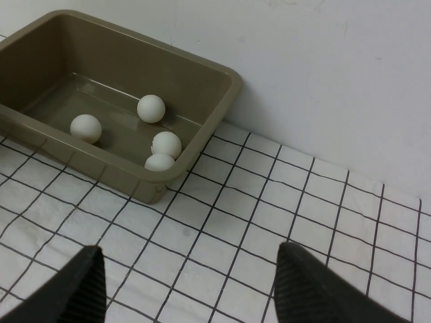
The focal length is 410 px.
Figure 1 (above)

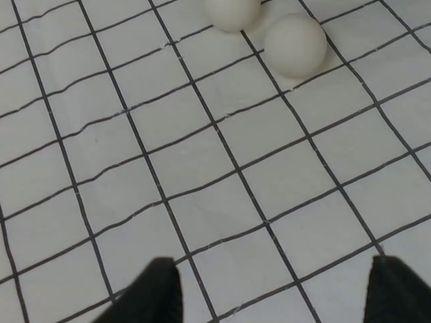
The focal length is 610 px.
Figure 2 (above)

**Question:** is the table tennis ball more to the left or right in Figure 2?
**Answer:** right

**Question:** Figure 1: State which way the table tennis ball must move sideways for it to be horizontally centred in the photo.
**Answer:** right

